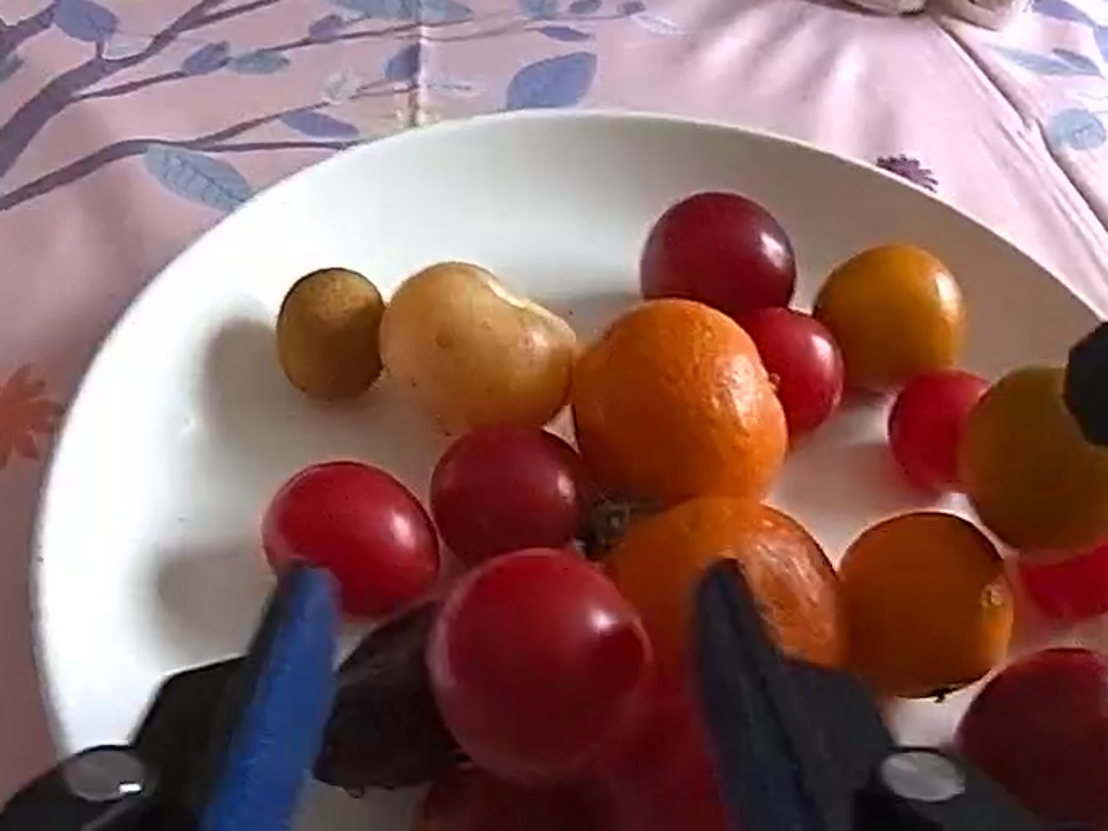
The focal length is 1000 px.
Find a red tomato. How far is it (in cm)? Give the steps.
Location: (537, 659)
Edges: (470, 757), (591, 561)
Apparent span = sqrt((591 - 470)**2 + (757 - 561)**2) = 230 px
Real span ~ 3.2 cm
Depth = focal length * real span / apparent span = 1000 * 3.2 / 230 = 13.9 cm
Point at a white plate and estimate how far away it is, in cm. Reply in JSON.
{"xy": [137, 505], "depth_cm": 18.5}
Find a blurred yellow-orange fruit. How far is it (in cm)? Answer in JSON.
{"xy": [1042, 456], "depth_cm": 15.6}
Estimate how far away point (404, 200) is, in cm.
25.4
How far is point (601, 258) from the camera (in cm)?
26.9
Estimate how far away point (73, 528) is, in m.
0.17
